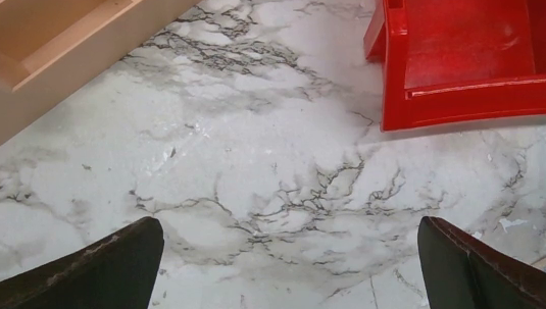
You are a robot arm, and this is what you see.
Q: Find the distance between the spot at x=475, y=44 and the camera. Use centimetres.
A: Somewhere near 27.8 cm.
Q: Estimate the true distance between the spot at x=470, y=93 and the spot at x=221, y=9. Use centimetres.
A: ~16.3 cm
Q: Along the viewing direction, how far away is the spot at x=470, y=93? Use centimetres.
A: 23.4 cm from the camera.
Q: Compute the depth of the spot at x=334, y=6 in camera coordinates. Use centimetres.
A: The depth is 28.7 cm.
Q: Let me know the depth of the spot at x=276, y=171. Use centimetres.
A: I'd estimate 28.2 cm.
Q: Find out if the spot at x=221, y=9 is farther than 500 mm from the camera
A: No
